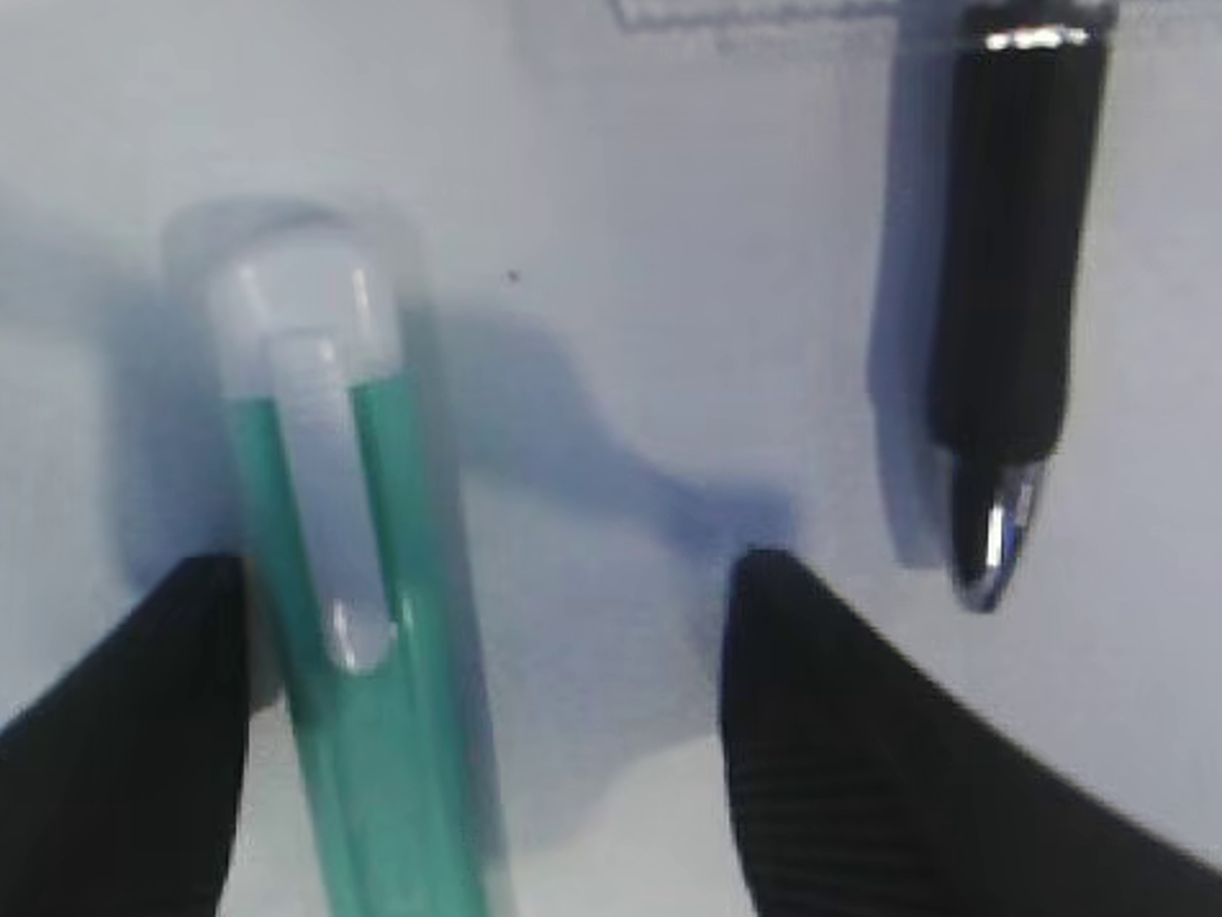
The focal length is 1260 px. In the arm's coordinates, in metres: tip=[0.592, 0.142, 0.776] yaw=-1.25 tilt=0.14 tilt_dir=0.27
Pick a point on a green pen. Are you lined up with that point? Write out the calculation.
Green pen: pixel (373, 684)
Spot straight below the gripper: (483, 643)
Gap right in the image ~ -0.010 m
Gap up in the image ~ 0.000 m
Image right, in the arm's axes = (cos(yaw), sin(yaw)) = (cos(-1.25), sin(-1.25)) = (0.315, -0.949)
Image up, in the arm's axes = (-sin(yaw), cos(yaw)) = (0.949, 0.315)
Move = gap right * image right + gap up * image up = -0.010 * (0.315, -0.949) + 0.000 * (0.949, 0.315) = (-0.003, 0.009) m
Goal = tip + move = (0.592, 0.142) + (-0.003, 0.009) = (0.589, 0.151) m
Distance to move = sqrt((-0.003)**2 + 0.009**2) = 0.009 m
Lined up (within 0.02 m)? 0.009 < 0.02, so yes
